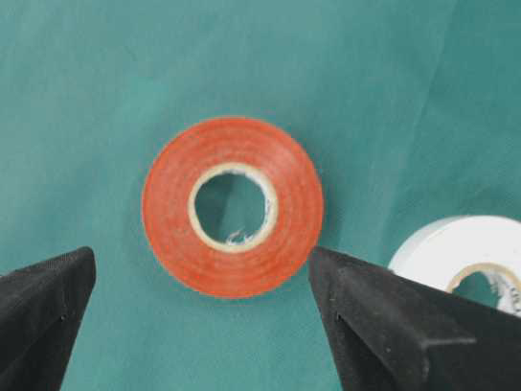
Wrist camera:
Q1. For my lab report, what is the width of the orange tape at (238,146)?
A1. 2.8 inches

